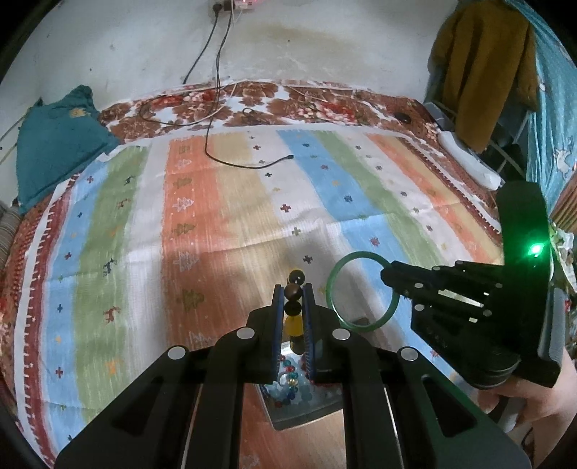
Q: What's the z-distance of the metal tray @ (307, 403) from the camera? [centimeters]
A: 21.8 centimetres
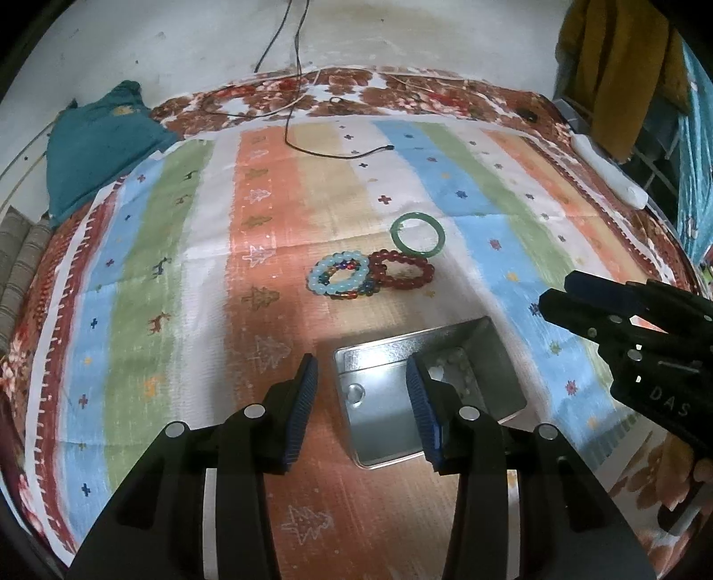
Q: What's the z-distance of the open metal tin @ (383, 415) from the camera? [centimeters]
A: 23.3 centimetres
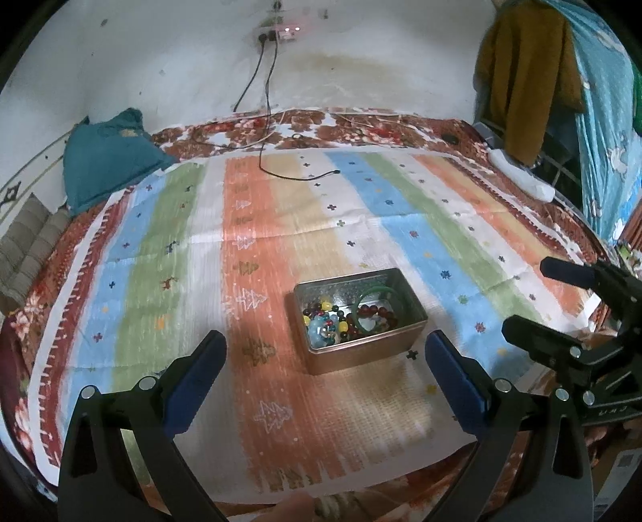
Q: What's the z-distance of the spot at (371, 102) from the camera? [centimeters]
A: 99.7 centimetres
